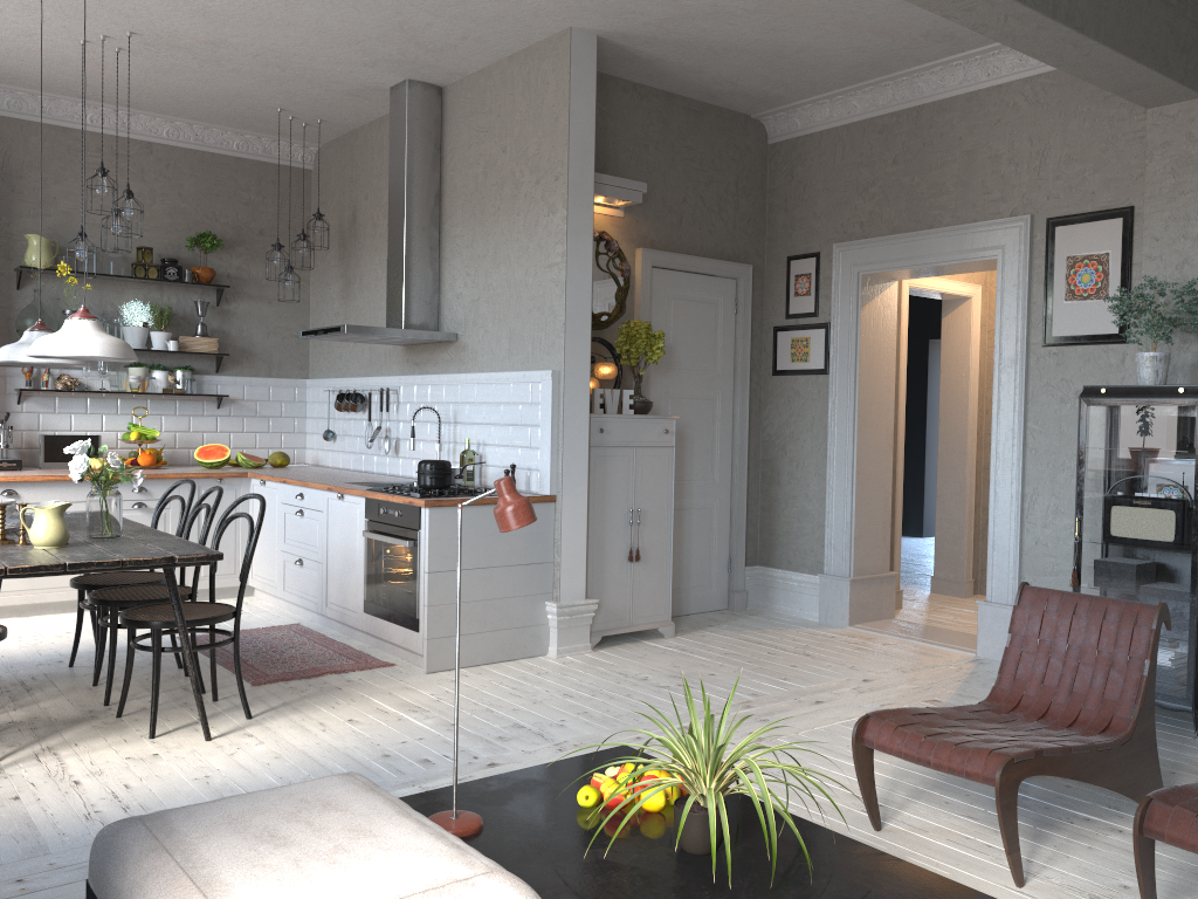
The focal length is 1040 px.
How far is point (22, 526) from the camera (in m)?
3.995
